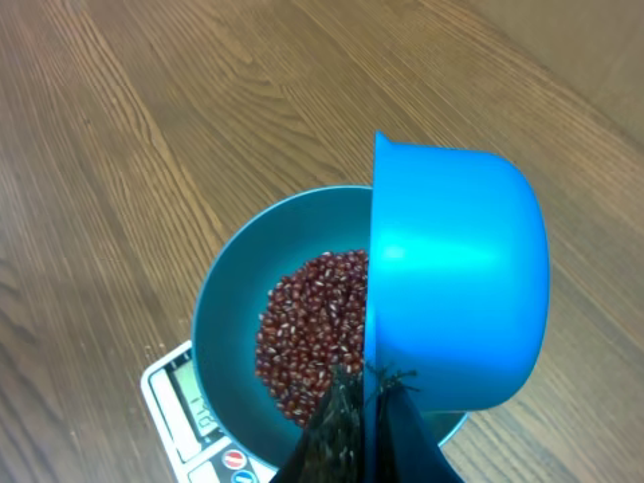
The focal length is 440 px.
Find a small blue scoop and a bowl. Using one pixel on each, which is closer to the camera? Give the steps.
Small blue scoop: at (459, 270), depth ≈ 10.0 cm
Bowl: at (314, 223), depth ≈ 29.8 cm
Comparison: 10.0 < 29.8
Closer: small blue scoop
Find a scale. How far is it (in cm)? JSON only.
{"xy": [207, 458], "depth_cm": 28.8}
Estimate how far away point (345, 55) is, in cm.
47.9
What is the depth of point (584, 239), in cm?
37.7
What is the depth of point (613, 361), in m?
0.330
